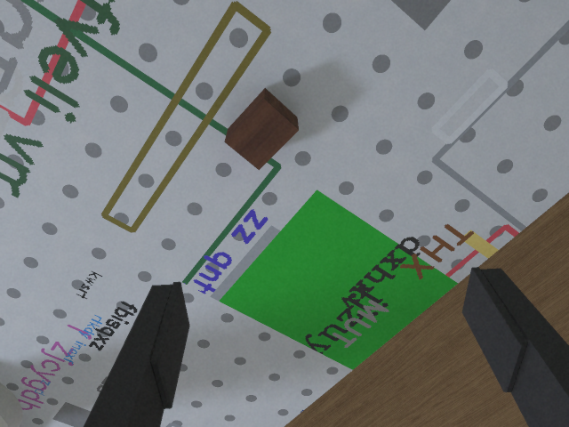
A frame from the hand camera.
The spot at column 97, row 196 and the block at column 261, row 129: which of them is farther from the lens? Answer: the spot at column 97, row 196
From where the camera is, is the spot at column 436, row 4 the more distant one compared to the spot at column 87, row 366? Return a boolean. Answer: false
please estimate depth for the spot at column 208, row 318
No need to be exact. Answer: 28 centimetres
How long would a straight line from the block at column 261, row 129 to the spot at column 1, row 35 be? No need to be exact. Answer: 12 centimetres
